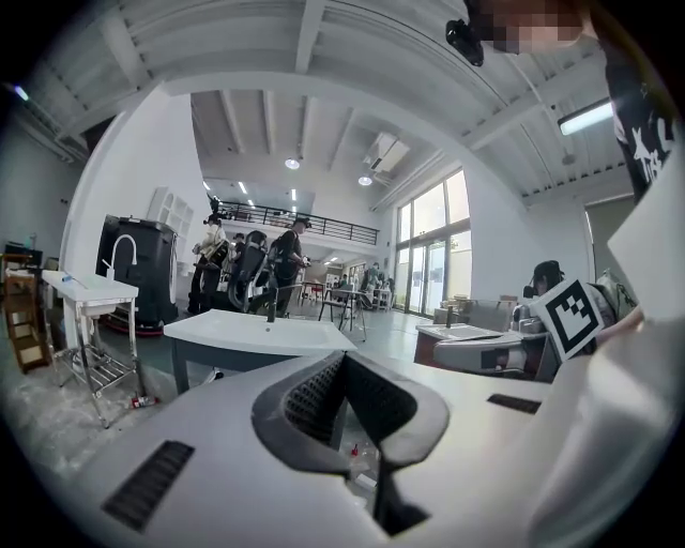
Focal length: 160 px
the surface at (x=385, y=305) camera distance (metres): 5.68
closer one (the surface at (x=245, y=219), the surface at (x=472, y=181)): surface at (x=472, y=181)
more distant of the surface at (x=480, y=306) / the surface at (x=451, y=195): surface at (x=451, y=195)
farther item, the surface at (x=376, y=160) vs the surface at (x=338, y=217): surface at (x=338, y=217)
